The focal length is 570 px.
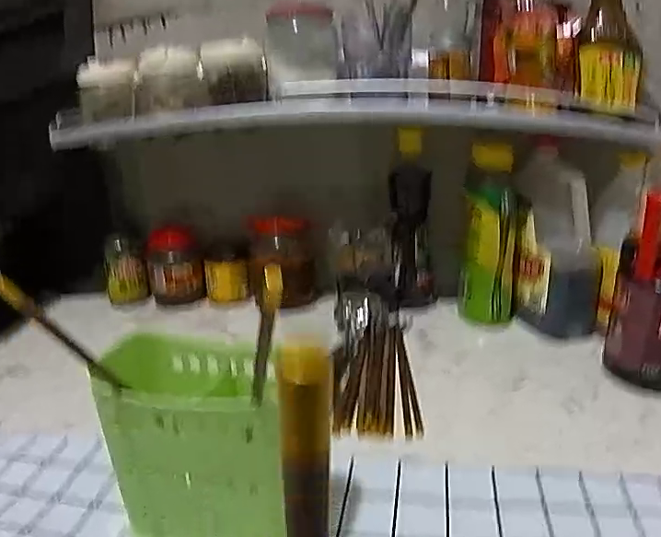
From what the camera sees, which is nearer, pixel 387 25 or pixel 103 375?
pixel 103 375

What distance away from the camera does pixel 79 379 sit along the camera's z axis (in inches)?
24.72

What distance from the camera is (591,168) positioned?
2.365 ft

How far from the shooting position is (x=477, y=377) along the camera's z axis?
24.16 inches

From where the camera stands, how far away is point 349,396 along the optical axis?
55.9cm

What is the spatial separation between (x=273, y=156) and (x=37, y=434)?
0.505 meters

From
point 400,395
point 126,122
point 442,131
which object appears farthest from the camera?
point 442,131

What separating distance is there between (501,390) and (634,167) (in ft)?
1.220

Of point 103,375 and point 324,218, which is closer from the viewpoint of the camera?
point 103,375

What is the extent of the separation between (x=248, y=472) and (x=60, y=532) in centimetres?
17.9

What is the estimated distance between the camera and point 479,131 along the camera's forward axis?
0.753 metres

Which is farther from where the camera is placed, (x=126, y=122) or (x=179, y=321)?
(x=179, y=321)

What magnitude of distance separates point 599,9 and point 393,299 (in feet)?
1.629

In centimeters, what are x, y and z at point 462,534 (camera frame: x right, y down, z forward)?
(9.7, 18.5, 36.6)

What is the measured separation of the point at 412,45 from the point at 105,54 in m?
0.469

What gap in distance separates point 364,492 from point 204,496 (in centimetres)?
14.1

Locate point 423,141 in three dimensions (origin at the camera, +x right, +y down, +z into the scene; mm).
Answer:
(126, -180, 769)

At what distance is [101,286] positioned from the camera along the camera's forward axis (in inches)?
36.37

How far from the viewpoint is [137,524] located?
0.355m

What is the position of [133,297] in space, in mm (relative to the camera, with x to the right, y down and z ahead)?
(-308, 37, 862)

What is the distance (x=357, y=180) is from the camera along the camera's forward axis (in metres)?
0.818

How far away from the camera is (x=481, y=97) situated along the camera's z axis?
66.8 centimetres

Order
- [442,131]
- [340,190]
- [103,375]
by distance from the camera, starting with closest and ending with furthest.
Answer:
[103,375], [442,131], [340,190]
